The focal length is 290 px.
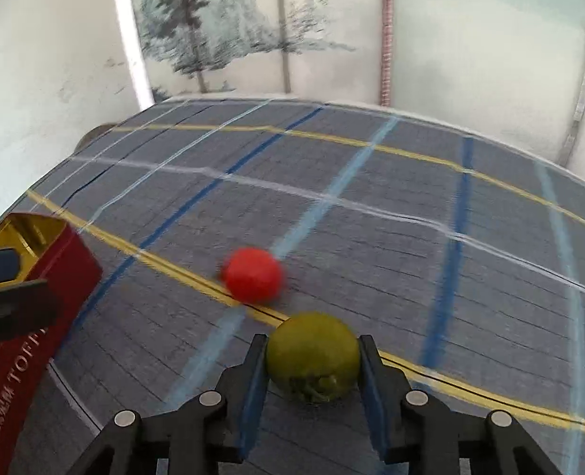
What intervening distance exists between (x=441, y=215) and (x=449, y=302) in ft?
0.267

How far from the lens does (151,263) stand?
19.1 centimetres

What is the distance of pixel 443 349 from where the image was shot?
0.406 ft

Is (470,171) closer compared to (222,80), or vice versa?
(470,171)

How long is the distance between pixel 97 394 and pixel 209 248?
12.1cm

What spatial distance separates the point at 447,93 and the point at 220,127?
1.771ft

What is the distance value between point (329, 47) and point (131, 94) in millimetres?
1322

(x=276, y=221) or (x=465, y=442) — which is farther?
(x=276, y=221)

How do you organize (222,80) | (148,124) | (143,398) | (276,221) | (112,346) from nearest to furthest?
(143,398)
(112,346)
(276,221)
(148,124)
(222,80)

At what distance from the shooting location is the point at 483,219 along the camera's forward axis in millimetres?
193

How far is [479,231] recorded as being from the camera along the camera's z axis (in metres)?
0.183

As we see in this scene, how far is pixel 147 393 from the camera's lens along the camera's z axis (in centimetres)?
12.1

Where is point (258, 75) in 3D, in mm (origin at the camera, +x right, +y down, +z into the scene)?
(-144, -666, 1054)

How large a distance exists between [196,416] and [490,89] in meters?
0.754

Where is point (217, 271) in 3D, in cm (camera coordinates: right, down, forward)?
(-4.8, 2.1, 17.9)

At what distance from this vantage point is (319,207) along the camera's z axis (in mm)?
216

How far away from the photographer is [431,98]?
0.600 metres

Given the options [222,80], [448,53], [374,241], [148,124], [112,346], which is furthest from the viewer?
[222,80]

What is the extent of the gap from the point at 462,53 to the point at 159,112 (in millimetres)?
663

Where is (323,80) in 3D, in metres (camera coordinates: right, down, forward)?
(0.092, -0.511, 0.839)

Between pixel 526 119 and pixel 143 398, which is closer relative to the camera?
pixel 143 398

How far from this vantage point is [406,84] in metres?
0.616

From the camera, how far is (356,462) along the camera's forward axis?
0.091 m
